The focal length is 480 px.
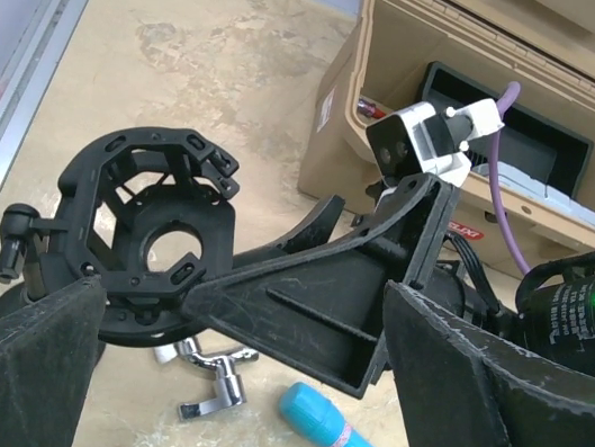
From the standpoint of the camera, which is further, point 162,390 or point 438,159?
point 162,390

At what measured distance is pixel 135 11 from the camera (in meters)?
0.62

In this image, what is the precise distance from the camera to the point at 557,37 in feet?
2.09

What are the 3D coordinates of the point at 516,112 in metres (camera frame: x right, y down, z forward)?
(0.301, -0.154, 0.675)

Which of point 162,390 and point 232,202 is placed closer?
point 162,390

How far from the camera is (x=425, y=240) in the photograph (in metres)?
0.20

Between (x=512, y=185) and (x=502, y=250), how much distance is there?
0.12 metres

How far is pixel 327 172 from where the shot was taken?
1.832 ft

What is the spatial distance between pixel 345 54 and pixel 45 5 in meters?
0.39

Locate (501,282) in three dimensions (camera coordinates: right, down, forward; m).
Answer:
(0.270, 0.078, 0.660)

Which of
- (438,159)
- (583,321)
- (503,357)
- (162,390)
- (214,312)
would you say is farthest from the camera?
(162,390)

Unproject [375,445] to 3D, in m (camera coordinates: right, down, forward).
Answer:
(0.084, 0.243, 0.541)

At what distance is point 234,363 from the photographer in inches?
19.65

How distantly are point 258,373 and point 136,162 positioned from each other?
34.2 cm

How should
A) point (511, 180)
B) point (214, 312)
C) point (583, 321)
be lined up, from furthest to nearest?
point (511, 180)
point (583, 321)
point (214, 312)

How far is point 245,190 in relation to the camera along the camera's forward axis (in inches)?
23.29

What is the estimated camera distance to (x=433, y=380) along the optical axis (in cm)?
10.7

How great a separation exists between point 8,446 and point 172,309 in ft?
0.38

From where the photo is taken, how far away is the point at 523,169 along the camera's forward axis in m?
0.72

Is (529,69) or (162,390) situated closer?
(162,390)

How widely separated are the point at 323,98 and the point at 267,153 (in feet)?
0.35

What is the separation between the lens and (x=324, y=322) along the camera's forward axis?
199 millimetres

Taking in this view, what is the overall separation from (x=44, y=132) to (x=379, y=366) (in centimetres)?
47.7
